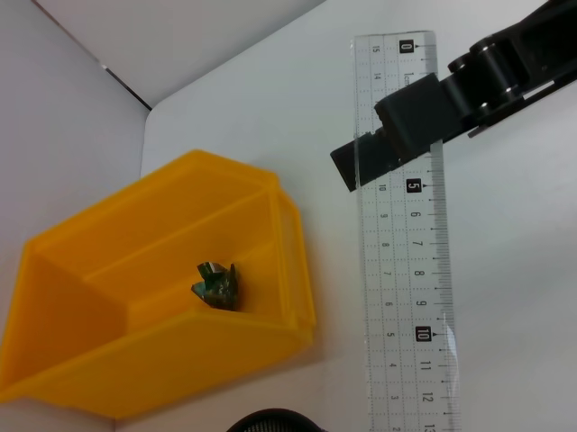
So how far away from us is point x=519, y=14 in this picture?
The camera is separated from point x=519, y=14 by 18.5 inches.
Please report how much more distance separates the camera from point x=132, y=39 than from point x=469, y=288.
From the camera, point x=132, y=39 is more distant than point x=469, y=288 by 11.9 inches.
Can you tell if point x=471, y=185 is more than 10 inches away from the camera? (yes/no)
yes
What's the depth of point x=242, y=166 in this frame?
In this image, the depth of point x=242, y=166 is roughly 16.5 inches.
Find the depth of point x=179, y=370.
In this image, the depth of point x=179, y=370 is roughly 15.3 inches.
